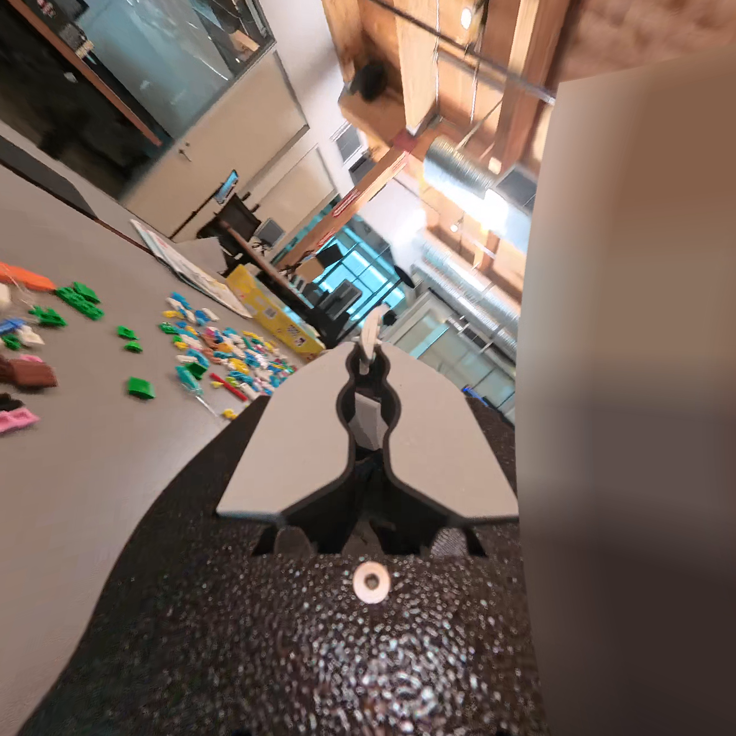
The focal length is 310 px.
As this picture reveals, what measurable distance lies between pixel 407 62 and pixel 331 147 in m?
1.886

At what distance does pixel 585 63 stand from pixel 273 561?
11.591ft

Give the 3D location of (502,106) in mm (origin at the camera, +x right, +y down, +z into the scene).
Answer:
(1127, -2188, 2582)

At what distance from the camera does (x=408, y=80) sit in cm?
315.4

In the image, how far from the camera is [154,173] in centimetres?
333.4

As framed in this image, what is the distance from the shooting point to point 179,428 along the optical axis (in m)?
0.231

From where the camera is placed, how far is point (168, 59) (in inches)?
112.75

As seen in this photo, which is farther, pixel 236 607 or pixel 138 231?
pixel 138 231

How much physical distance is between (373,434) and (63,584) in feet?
0.485

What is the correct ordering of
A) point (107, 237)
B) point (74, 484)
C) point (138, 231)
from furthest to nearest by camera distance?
1. point (138, 231)
2. point (107, 237)
3. point (74, 484)

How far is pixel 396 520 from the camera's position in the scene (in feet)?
0.256

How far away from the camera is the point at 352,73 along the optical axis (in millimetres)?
3939

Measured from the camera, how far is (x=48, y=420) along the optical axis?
0.513 ft

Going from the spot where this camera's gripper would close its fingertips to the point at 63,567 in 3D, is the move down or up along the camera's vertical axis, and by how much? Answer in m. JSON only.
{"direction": "down", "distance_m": 0.086}

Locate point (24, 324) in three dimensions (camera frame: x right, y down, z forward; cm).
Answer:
(-20.2, -2.5, 18.2)

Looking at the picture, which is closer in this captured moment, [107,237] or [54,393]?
[54,393]

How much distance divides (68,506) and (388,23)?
4896mm

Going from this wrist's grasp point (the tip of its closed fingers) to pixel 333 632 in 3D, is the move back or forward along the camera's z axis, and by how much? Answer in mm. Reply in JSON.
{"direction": "back", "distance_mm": 100}

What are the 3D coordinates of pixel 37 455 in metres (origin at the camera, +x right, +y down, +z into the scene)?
(-0.150, 0.040, 0.140)

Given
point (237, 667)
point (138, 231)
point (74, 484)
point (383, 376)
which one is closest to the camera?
point (237, 667)

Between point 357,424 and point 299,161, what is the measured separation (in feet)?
17.327

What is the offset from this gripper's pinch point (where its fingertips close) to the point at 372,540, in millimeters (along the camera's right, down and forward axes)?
(3, 150, 108)

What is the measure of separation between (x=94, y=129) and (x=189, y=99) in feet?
3.212

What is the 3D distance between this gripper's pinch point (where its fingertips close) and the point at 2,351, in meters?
0.196

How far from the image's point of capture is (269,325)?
761mm

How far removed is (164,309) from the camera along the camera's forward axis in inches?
14.54

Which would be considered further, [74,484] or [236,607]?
[74,484]
